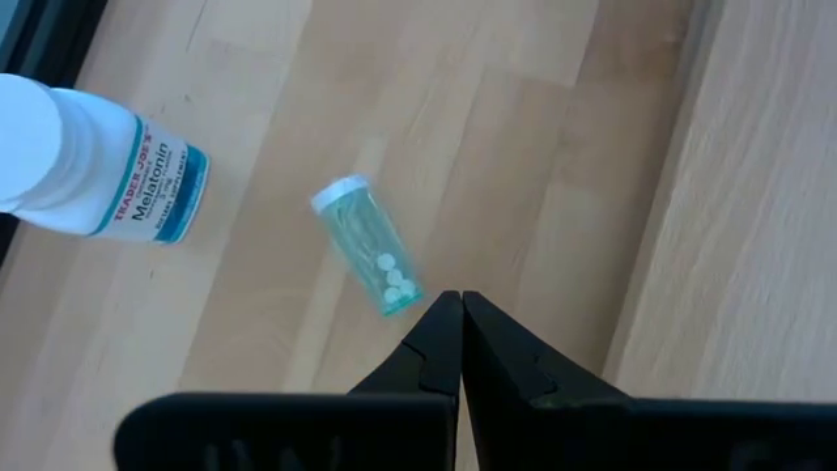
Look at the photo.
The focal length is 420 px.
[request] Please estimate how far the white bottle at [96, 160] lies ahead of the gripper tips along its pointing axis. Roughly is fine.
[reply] 4 centimeters.
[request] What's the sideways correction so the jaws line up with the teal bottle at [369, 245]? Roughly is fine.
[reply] 4 centimeters to the left.
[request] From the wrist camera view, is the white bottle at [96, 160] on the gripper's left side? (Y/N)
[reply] Y.
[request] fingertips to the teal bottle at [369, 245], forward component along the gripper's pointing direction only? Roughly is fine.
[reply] 9 centimeters.
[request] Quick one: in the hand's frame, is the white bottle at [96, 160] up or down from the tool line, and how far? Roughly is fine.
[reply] 3 centimeters up.
